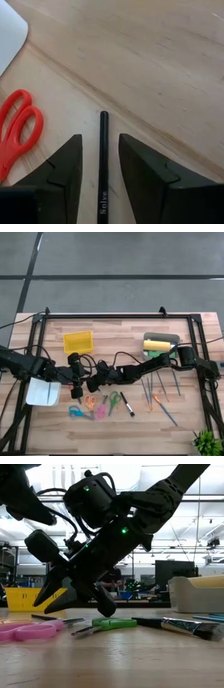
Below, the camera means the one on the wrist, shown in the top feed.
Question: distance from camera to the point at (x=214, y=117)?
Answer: 10.5 centimetres.

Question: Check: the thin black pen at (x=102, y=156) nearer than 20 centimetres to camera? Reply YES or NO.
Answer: YES.

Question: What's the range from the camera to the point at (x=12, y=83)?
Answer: 18.8 centimetres.

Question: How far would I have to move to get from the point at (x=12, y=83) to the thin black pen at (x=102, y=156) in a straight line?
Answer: 12.5 centimetres.

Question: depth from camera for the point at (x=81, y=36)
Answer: 16.3 centimetres.

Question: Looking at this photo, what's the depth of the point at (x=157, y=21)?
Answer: 13.5 centimetres.

